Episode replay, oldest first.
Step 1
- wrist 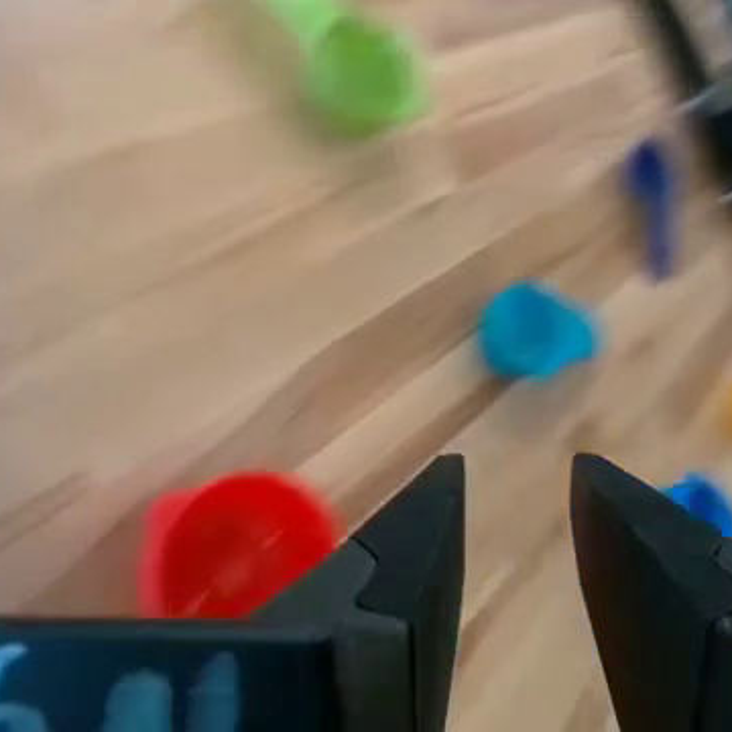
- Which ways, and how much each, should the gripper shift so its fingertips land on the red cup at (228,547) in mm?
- left 115 millimetres, down 115 millimetres, forward 147 millimetres
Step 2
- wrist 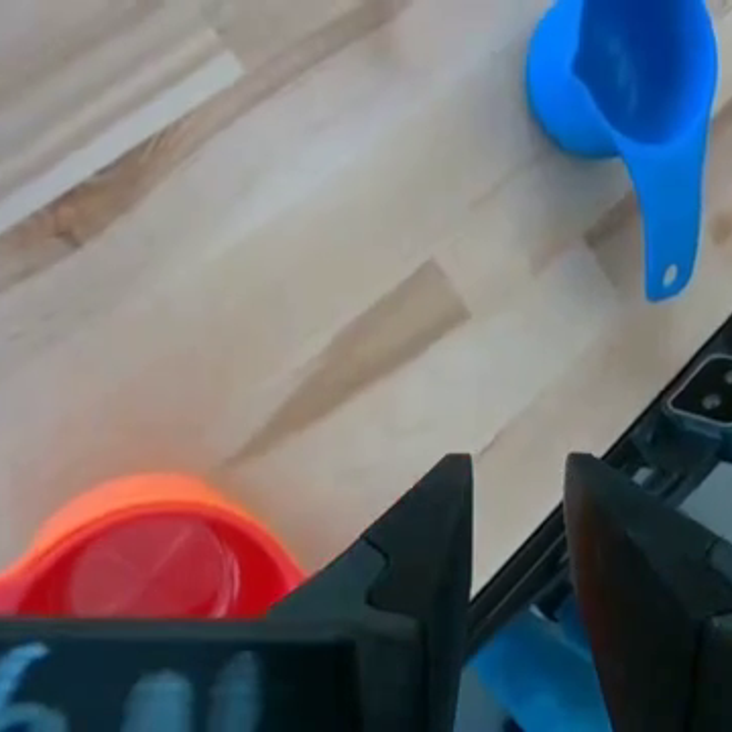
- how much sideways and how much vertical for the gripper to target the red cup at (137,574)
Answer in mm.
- left 122 millimetres, down 85 millimetres
